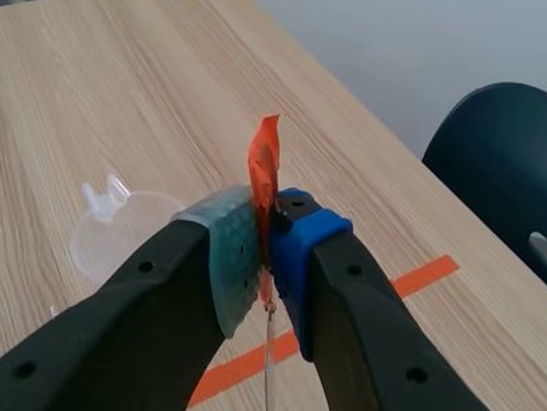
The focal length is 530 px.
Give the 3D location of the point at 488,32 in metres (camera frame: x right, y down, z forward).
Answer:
(0.428, -0.343, 1.000)

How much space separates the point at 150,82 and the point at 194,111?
84 millimetres

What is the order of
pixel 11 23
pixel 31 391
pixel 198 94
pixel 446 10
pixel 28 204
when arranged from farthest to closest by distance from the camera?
1. pixel 446 10
2. pixel 11 23
3. pixel 198 94
4. pixel 28 204
5. pixel 31 391

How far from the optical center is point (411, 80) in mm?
1142

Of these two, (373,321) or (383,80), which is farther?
(383,80)

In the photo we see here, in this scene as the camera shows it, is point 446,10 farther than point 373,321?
Yes

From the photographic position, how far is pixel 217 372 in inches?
16.93

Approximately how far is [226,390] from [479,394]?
0.677 feet

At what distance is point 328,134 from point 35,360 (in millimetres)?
582

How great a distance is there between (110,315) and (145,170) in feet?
1.71

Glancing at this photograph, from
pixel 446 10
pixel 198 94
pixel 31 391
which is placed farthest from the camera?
pixel 446 10

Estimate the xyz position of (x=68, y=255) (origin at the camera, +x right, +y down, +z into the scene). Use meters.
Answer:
(-0.190, 0.046, 0.504)

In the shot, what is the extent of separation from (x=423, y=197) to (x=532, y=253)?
0.17m

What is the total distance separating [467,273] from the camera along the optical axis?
19.70 inches

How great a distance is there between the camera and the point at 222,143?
0.61m

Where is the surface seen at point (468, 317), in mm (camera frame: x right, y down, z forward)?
(179, 103, 468)

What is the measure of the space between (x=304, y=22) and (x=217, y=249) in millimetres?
1119

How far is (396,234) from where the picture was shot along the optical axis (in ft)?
1.74

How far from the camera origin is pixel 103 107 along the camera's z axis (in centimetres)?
65.0

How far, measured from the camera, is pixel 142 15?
79.8 centimetres

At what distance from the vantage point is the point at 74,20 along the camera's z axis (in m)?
0.78

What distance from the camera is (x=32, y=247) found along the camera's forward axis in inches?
20.07
